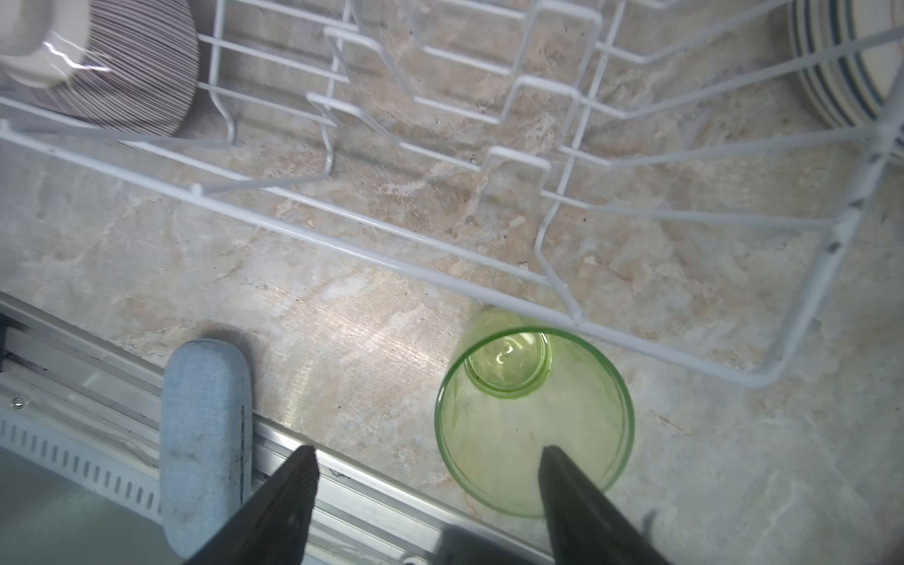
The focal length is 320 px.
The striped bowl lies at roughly 171 millimeters from the camera.
